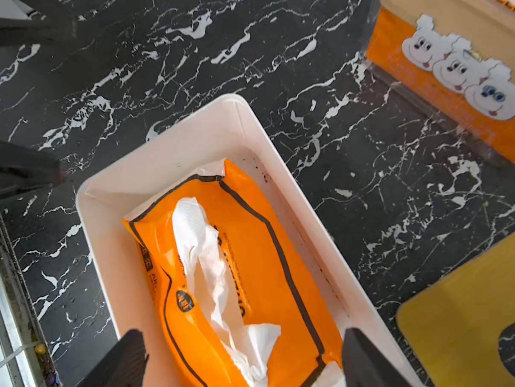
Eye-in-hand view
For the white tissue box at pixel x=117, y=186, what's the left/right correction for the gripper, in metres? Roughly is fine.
left: 0.10m
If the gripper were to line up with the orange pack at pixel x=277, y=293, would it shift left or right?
right
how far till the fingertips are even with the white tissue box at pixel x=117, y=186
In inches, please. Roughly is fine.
approx. 5in
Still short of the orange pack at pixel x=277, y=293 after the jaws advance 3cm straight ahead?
yes
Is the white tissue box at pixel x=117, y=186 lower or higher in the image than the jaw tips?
higher
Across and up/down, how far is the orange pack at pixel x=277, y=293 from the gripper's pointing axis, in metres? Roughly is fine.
right: 0.02m; down: 0.05m
